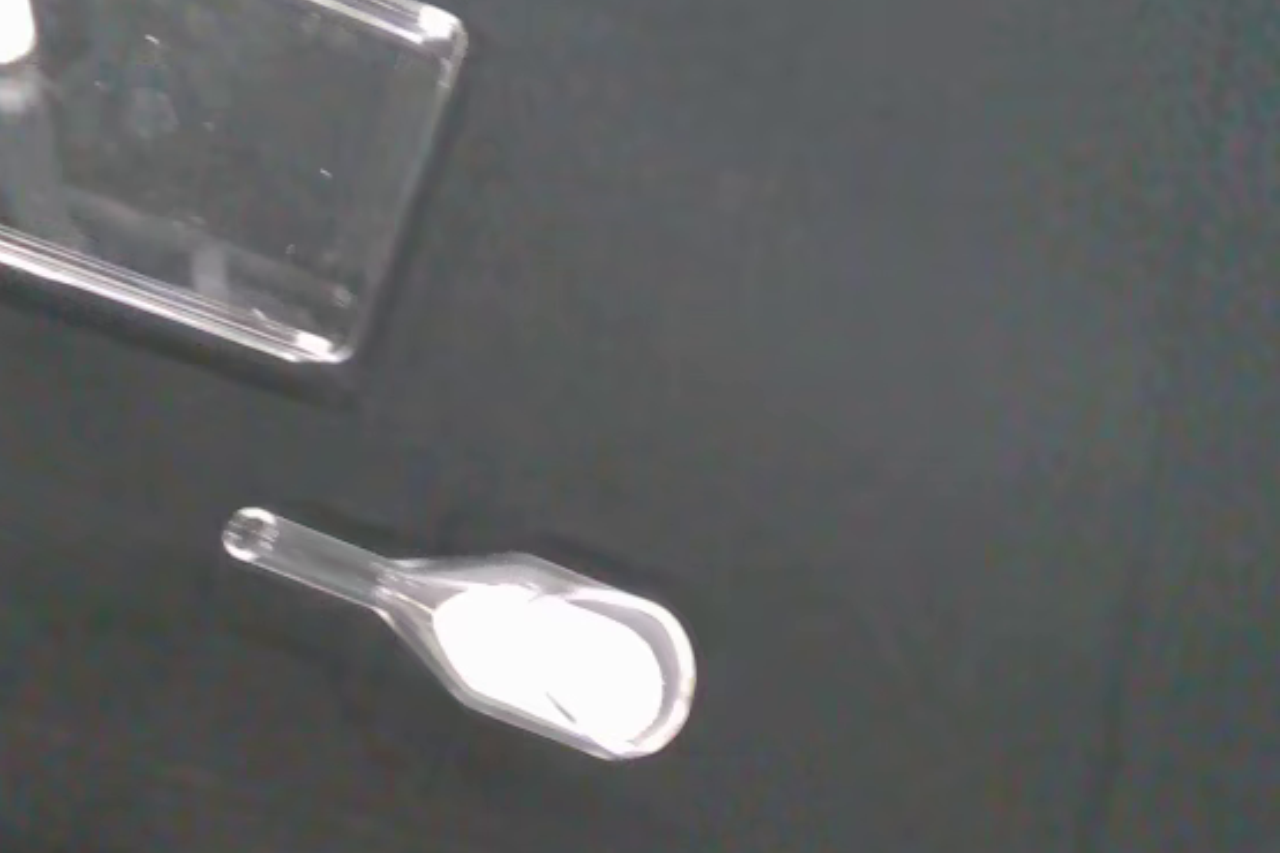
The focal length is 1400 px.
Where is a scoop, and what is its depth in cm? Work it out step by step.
Pixel: (494, 642)
Opposite edges: (227, 528), (690, 704)
Span in pixels = sqrt((690 - 227)^2 + (704 - 528)^2) = 495 px
True span: about 10.9 cm
Distance from the camera = focal length * true span / span in pixels = 1400 * 10.9 / 495 = 30.8 cm
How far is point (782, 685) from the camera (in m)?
0.331
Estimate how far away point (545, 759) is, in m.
0.313
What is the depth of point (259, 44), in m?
0.342
